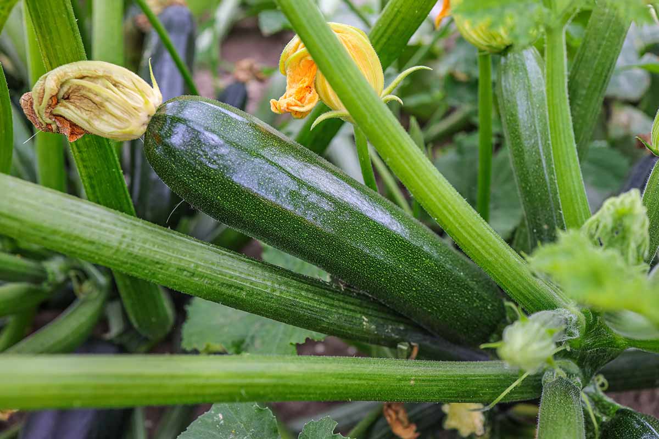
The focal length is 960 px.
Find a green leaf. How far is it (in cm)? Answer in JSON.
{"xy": [238, 332], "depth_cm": 60.1}
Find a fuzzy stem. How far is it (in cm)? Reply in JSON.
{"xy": [563, 128], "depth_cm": 47.9}
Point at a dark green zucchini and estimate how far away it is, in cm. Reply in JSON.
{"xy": [318, 215], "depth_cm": 49.3}
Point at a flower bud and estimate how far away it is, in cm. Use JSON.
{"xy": [91, 101], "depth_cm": 46.6}
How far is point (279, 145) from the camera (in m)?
0.496
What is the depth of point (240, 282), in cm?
46.6
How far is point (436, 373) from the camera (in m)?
0.464
